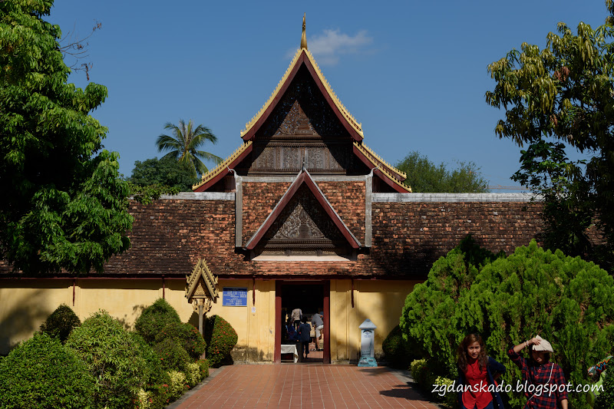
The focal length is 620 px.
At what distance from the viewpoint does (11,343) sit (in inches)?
749

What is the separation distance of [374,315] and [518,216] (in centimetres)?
584

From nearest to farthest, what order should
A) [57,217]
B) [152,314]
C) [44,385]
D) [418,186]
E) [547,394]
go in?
[547,394] → [44,385] → [57,217] → [152,314] → [418,186]

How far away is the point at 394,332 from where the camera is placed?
727 inches

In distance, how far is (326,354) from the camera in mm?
19125

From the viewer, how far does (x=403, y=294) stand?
19.2m

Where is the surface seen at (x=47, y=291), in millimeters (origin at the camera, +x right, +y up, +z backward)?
(-7980, -2695, -19219)

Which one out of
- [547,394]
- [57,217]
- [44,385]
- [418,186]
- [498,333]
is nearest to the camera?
[547,394]

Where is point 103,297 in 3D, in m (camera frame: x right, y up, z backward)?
(-6.28, -2.87, -19.30)

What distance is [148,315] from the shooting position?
17.7m

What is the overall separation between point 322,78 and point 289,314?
14.1 meters

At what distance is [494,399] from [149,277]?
13891mm

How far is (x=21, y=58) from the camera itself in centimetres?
1123

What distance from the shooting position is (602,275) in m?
10.2

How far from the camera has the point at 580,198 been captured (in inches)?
536

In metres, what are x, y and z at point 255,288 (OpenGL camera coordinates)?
(-1.59, -2.57, -19.19)

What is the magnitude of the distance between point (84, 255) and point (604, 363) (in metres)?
9.90

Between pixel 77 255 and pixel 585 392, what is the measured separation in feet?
32.2

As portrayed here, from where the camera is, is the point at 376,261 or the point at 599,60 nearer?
the point at 599,60

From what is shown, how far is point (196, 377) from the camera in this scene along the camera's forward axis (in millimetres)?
14758

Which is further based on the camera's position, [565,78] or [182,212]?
[182,212]

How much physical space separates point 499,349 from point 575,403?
1.36 m

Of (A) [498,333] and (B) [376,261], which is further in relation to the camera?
(B) [376,261]
